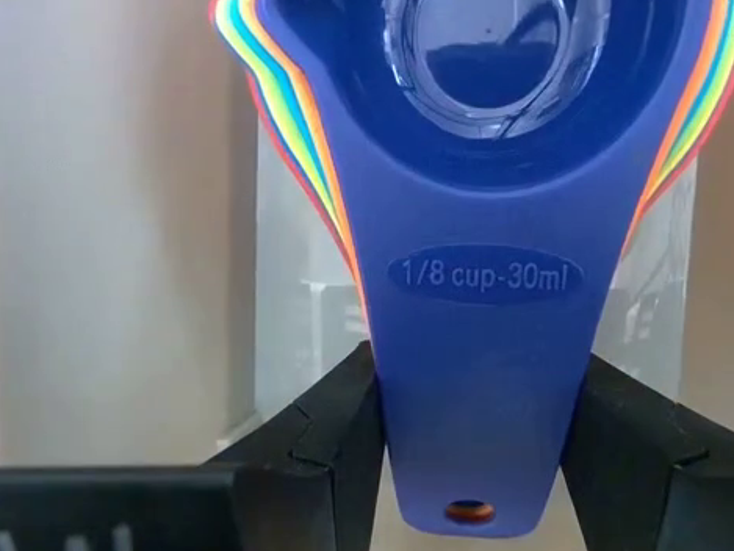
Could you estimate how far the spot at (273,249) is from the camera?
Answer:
151mm.
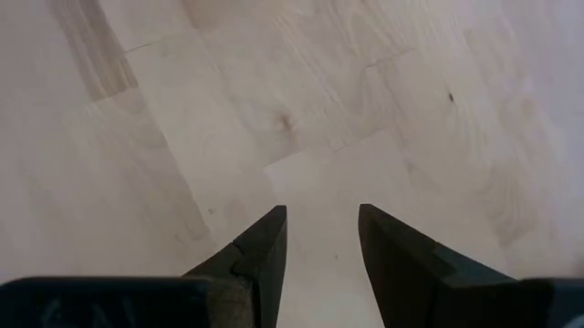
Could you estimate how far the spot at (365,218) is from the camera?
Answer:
97mm.
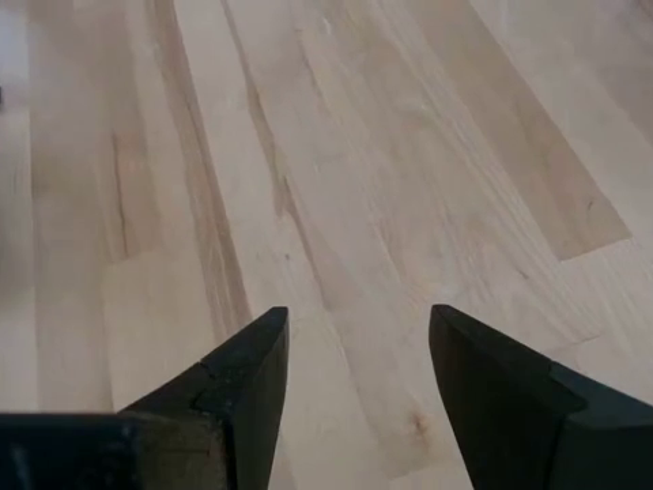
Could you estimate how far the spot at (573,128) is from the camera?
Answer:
302mm.
